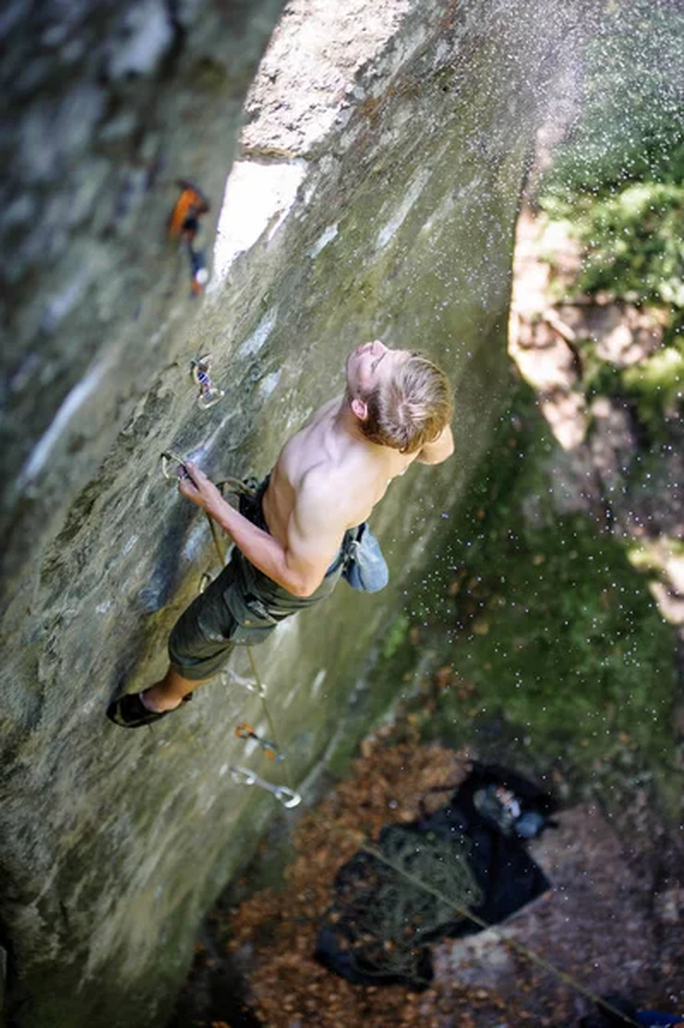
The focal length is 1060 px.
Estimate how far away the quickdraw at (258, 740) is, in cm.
490.6
